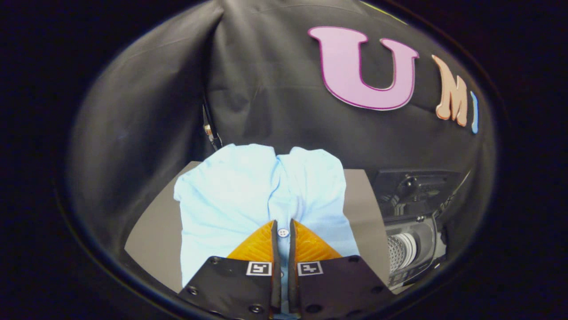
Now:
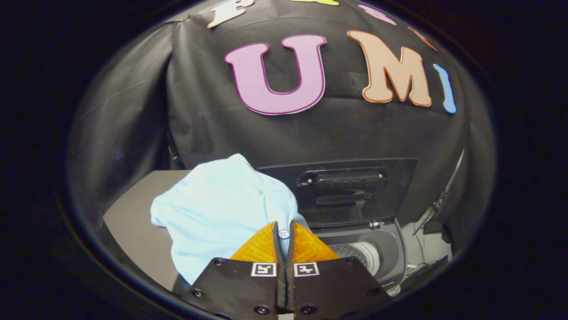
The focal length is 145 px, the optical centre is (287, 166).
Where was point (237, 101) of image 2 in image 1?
[317, 82]
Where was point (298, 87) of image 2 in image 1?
[391, 87]
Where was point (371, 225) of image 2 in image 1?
[418, 218]
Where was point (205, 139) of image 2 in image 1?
[264, 121]
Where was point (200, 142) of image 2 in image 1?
[257, 124]
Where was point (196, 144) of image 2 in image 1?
[252, 125]
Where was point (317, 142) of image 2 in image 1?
[389, 142]
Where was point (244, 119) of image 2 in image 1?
[324, 104]
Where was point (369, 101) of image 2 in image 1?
[438, 116]
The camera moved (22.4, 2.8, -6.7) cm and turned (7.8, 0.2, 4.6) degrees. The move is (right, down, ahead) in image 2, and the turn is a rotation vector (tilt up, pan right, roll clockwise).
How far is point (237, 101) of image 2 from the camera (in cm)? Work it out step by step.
Match in image 1: (317, 82)
Lens distortion: too large to triangulate
Depth ≈ 40.1 cm
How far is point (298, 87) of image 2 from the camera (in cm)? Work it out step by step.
Match in image 1: (391, 87)
Lens distortion: too large to triangulate
Depth ≈ 35.6 cm
